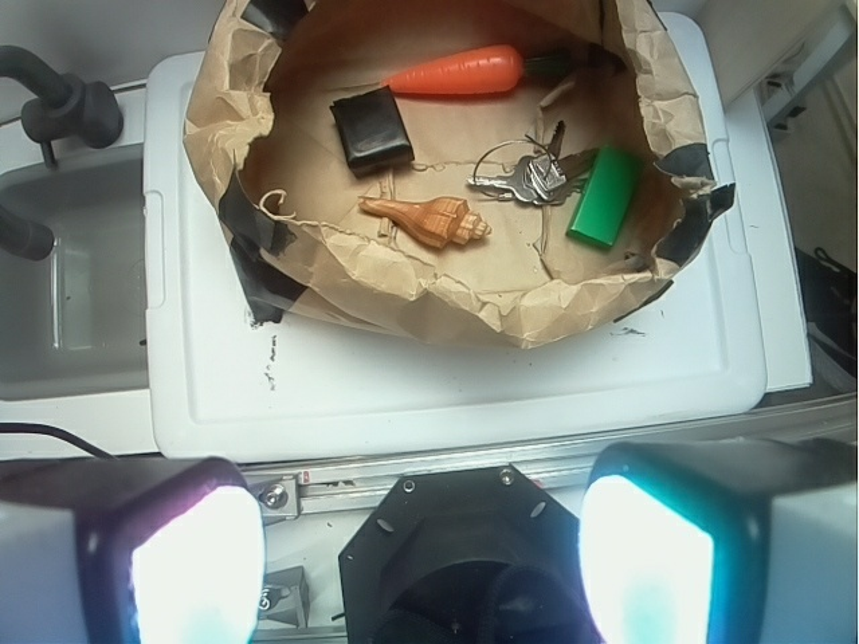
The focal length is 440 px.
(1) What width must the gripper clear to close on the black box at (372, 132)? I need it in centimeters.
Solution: 4.1 centimeters
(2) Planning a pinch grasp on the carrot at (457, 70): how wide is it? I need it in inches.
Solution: 1.0 inches
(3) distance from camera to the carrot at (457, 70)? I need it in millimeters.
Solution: 285 millimeters
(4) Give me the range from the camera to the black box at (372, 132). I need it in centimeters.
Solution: 27.8 centimeters
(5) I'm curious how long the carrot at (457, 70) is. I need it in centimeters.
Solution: 9.3 centimeters
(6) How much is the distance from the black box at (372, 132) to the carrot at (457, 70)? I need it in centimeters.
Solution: 7.2 centimeters
